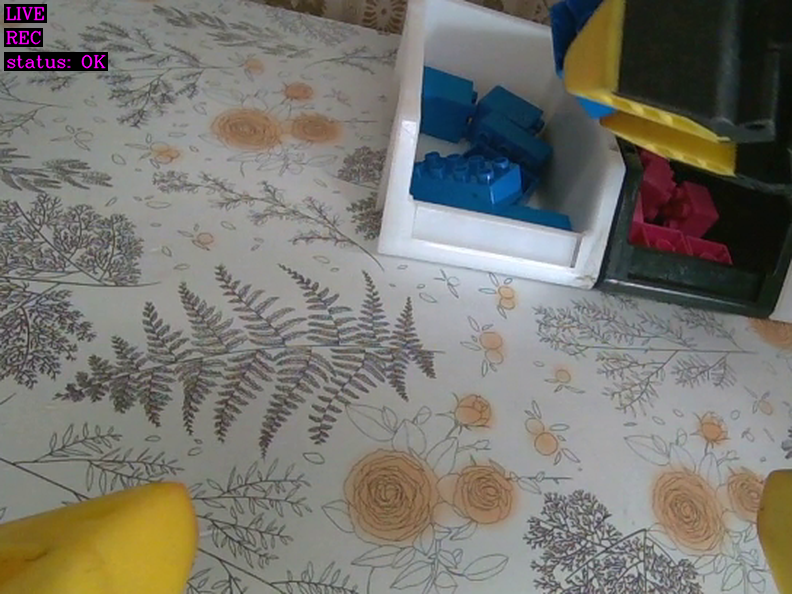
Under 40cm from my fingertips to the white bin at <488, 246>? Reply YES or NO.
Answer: YES
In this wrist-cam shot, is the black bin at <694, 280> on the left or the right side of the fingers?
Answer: right
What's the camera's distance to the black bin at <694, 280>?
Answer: 32.9cm
